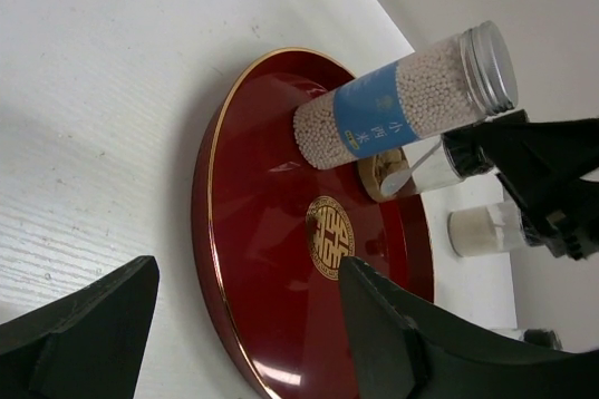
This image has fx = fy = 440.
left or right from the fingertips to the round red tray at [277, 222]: Right
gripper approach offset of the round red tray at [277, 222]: 115mm
